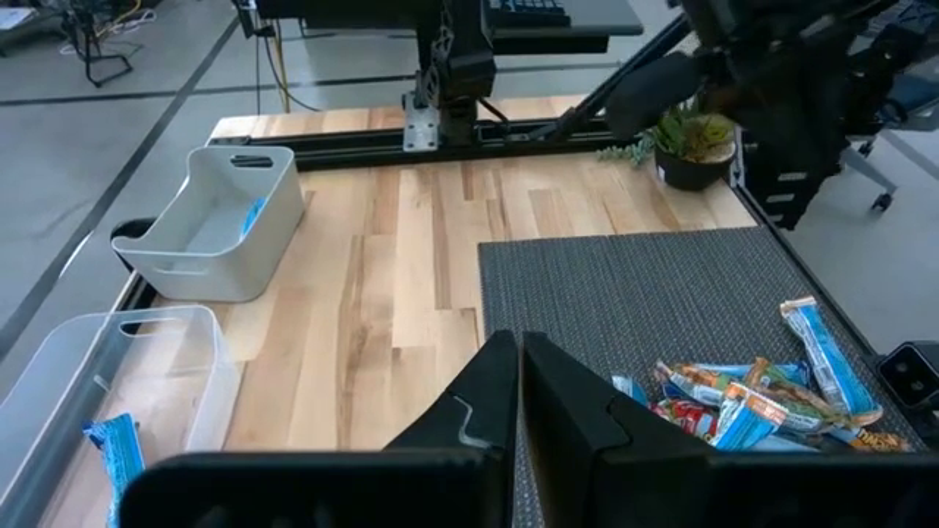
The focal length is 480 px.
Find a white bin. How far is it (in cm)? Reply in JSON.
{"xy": [203, 263], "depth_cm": 46.8}
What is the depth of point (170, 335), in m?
0.484
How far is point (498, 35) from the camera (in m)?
0.885
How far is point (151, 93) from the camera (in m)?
2.720
